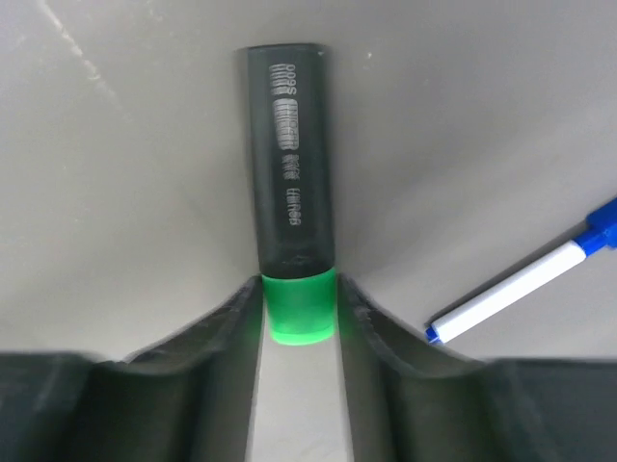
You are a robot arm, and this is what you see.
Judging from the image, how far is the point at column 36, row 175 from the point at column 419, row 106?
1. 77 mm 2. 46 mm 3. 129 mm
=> 3
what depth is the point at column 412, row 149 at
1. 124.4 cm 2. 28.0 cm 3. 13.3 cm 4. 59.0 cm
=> 3
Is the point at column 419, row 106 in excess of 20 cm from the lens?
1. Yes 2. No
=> 2
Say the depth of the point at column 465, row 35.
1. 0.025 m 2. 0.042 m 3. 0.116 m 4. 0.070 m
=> 3
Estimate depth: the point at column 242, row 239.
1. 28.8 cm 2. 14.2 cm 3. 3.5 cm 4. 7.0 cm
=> 2
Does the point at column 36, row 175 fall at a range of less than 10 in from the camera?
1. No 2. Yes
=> 2
